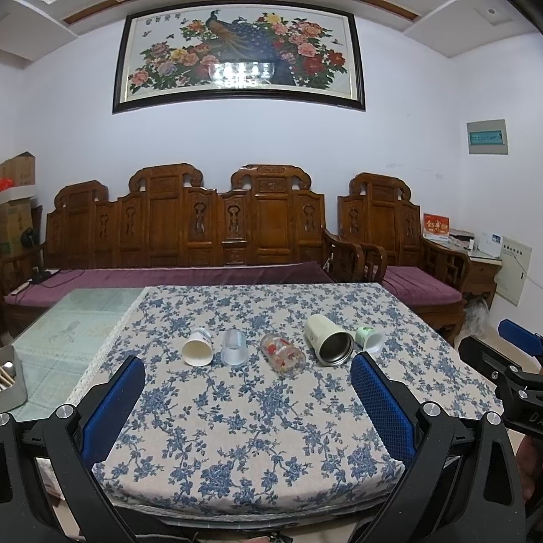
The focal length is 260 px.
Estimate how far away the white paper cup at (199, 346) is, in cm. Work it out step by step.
Actual span ≈ 7.1 cm
Edge pixels: (181, 348), (212, 345)
Span in pixels = √((212 - 181)² + (348 - 345)²) = 31 px
Depth = focal length · actual span / span in pixels = 260 · 7.1 / 31 = 59.5 cm
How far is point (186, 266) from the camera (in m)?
1.644
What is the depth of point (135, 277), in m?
1.421
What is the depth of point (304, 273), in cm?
146.7
